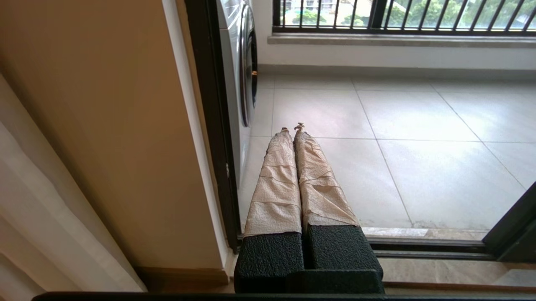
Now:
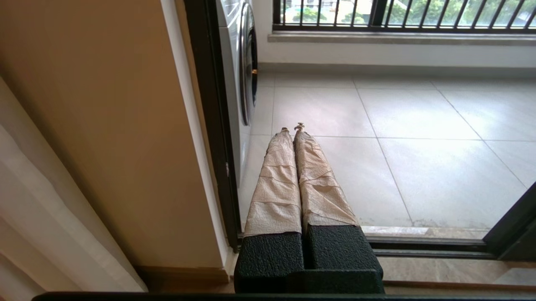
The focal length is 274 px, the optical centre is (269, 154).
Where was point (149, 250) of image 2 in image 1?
[149, 251]
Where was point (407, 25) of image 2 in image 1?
[406, 27]
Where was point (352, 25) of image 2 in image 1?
[352, 27]
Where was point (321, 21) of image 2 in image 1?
[321, 23]
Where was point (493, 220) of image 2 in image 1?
[492, 221]
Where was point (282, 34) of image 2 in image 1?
[281, 36]
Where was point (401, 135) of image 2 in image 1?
[400, 137]
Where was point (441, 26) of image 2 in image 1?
[440, 28]
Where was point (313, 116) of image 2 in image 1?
[313, 117]
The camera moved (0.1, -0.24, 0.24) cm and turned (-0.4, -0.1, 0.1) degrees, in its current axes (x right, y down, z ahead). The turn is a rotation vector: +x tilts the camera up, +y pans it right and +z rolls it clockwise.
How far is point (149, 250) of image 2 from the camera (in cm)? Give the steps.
Same point in image 1: (149, 251)
Lens distortion: small
With the camera's turn undone = (149, 251) rotated by (0.4, 0.1, -0.1) degrees = (150, 249)
Disparity in x = 150 - 149 = 1 px, too small to triangulate
Estimated depth ~ 71.2 cm
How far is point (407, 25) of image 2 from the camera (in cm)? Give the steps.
Same point in image 1: (406, 27)
Lens distortion: small
With the camera's turn undone = (406, 27) rotated by (0.4, 0.1, -0.1) degrees = (407, 24)
Disparity in y = 24 - 25 = -1 px, too small to triangulate
Estimated depth ~ 183.9 cm
